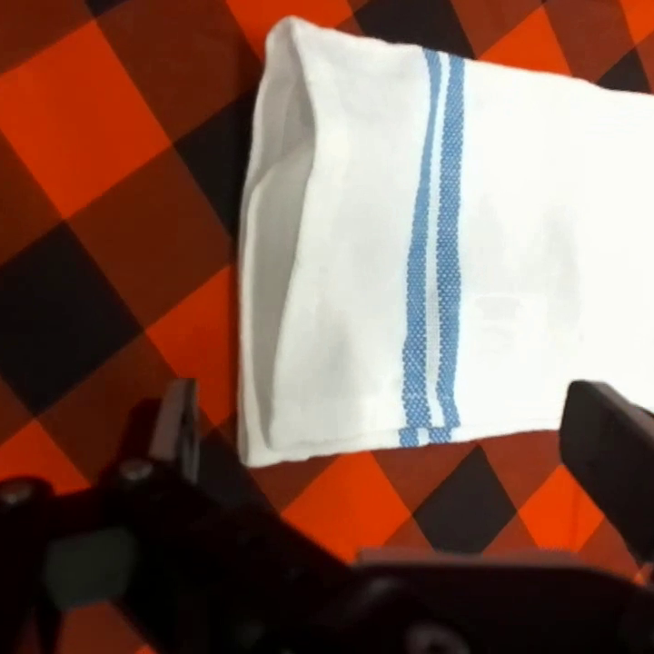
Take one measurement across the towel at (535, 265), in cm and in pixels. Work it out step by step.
Real size ≈ 13.5 cm
Edge pixels: (535, 72), (535, 429)
Apparent size = 429 − 72 = 357 px
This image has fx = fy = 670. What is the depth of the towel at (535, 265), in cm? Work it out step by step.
Distance = focal length × real size / apparent size = 670 × 13.5 / 357 = 25.3 cm
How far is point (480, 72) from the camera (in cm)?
23.5
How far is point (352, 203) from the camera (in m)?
0.213
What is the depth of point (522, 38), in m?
0.248
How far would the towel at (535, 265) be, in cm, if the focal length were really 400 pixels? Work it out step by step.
Distance = focal length × real size / apparent size = 400 × 13.5 / 357 = 15.1 cm
